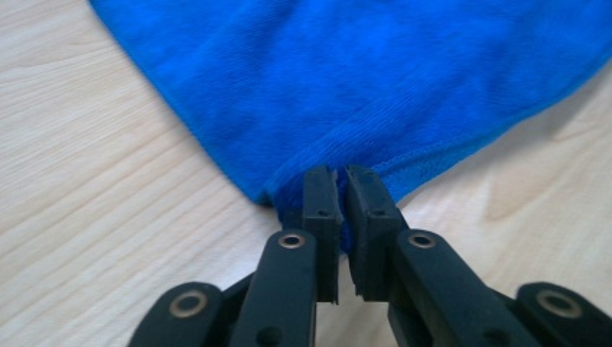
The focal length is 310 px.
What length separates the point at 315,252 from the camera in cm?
6.8

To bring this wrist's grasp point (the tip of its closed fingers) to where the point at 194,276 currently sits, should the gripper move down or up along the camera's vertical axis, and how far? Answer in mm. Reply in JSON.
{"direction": "down", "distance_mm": 32}

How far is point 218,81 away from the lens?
16.3cm

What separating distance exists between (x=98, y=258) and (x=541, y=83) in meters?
0.222

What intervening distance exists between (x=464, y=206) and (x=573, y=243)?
0.042 meters

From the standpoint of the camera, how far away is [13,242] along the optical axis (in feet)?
0.421

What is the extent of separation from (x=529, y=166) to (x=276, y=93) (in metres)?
0.124

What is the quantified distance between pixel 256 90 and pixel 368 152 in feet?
0.230

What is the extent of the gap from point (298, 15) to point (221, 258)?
0.484ft

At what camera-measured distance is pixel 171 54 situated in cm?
17.8

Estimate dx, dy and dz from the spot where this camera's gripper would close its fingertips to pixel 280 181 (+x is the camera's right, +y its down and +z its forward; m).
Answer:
(-0.019, -0.005, 0.000)

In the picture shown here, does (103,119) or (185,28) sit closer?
(103,119)

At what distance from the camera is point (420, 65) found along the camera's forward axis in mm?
165

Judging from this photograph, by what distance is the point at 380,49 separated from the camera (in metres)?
0.175

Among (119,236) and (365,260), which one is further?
(119,236)

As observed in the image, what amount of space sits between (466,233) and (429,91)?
71 millimetres

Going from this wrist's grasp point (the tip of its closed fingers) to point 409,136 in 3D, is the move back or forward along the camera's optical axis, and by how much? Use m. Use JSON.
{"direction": "forward", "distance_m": 0.024}

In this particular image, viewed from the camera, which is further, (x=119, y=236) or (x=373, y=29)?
(x=373, y=29)

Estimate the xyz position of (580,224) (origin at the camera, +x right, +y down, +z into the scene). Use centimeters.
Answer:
(11.2, 2.1, 12.7)

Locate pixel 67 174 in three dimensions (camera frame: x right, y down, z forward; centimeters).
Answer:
(-11.1, 0.0, 14.4)

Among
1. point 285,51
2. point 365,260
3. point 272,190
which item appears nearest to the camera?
point 365,260

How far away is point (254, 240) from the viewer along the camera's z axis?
0.127 meters

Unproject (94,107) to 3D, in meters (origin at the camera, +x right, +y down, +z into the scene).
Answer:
(-0.112, -0.035, 0.165)

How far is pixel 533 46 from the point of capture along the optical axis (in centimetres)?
17.2

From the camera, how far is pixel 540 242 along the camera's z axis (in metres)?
0.123

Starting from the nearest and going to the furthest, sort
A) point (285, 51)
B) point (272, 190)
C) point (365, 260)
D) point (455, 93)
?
point (365, 260), point (272, 190), point (455, 93), point (285, 51)

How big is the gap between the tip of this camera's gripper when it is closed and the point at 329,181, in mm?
18
